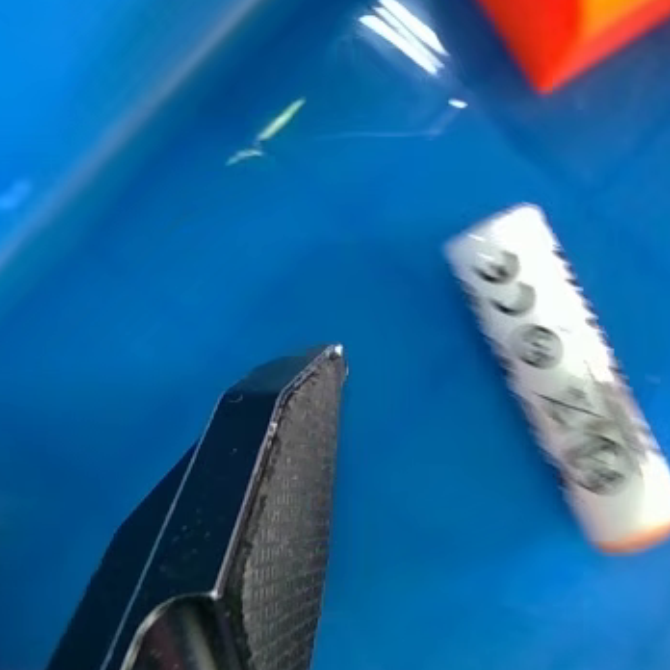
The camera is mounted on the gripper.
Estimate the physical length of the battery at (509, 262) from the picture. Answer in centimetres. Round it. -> approximately 6 cm
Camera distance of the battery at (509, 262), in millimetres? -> approximately 113 mm
